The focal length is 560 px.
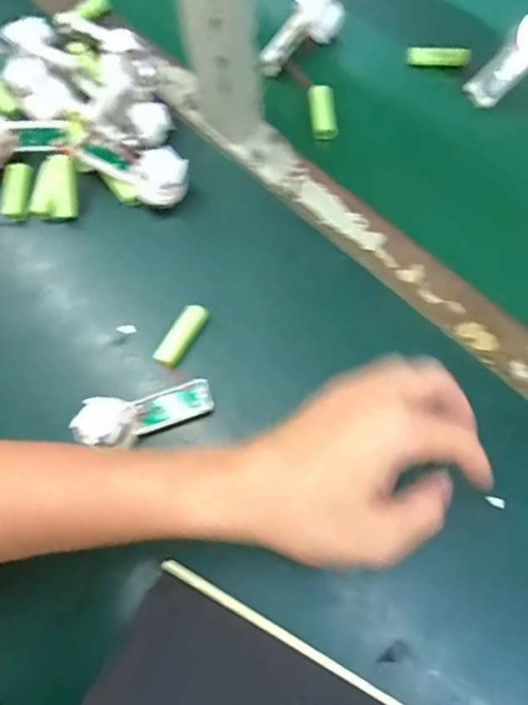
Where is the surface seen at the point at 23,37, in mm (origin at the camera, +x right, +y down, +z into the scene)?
(-213, -279, 500)

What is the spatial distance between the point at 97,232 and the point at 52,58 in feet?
0.545

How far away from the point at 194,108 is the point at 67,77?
112 mm

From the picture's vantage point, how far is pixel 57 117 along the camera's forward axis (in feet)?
1.603

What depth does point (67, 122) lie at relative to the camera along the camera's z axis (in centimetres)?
48.9

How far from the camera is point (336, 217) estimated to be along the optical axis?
1.518 ft

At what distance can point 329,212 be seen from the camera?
1.533 feet

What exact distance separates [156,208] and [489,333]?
28.6 cm

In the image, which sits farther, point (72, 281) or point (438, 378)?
point (72, 281)

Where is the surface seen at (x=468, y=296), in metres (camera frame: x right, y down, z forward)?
(0.160, -0.044, 0.441)

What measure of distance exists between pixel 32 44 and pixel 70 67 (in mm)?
42

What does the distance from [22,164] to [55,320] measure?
0.146m

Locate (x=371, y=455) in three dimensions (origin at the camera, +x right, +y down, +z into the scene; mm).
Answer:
(52, 49, 272)

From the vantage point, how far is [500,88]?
502 mm

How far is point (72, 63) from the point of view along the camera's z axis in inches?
19.51

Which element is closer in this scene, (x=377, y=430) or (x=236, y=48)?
(x=377, y=430)

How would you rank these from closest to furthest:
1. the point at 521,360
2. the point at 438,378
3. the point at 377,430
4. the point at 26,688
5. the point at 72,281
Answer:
the point at 377,430, the point at 438,378, the point at 26,688, the point at 521,360, the point at 72,281

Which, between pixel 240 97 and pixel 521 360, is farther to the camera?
pixel 240 97

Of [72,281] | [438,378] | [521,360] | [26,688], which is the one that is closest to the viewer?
[438,378]

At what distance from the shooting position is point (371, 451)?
271 mm

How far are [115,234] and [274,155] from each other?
153 mm

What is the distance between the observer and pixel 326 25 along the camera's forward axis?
0.529m

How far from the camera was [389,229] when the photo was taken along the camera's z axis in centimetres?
46.8
